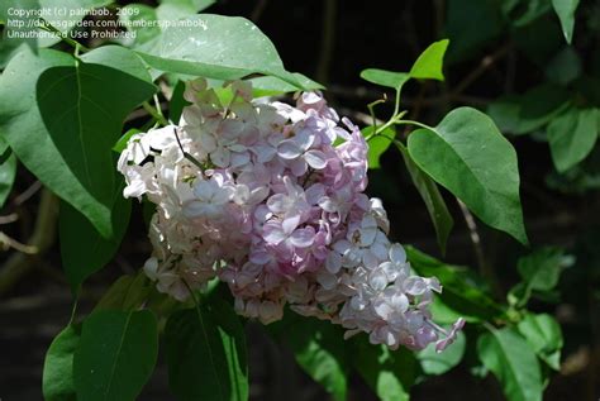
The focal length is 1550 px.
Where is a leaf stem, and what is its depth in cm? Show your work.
Location: (62, 36)
Opposite edges: (39, 18), (87, 51)
Span in pixels = √((87 - 39)² + (51 - 18)²) = 58 px
Actual span ≈ 2.6 cm
Depth = focal length × actual span / span in pixels = 1550 × 2.6 / 58 = 69.5 cm
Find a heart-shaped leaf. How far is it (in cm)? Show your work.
Location: (474, 167)
Opposite edges: (438, 124), (527, 242)
Span in pixels = √((527 - 438)² + (242 - 124)²) = 148 px
Actual span ≈ 6.8 cm
Depth = focal length × actual span / span in pixels = 1550 × 6.8 / 148 = 71.2 cm
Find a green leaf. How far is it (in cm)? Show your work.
Location: (215, 49)
Opposite edges: (141, 47), (279, 56)
Span in pixels = √((279 - 141)² + (56 - 47)²) = 138 px
Actual span ≈ 6.1 cm
Depth = focal length × actual span / span in pixels = 1550 × 6.1 / 138 = 68.5 cm
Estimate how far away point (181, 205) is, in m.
0.661
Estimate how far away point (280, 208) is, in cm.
66.1
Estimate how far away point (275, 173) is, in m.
0.673
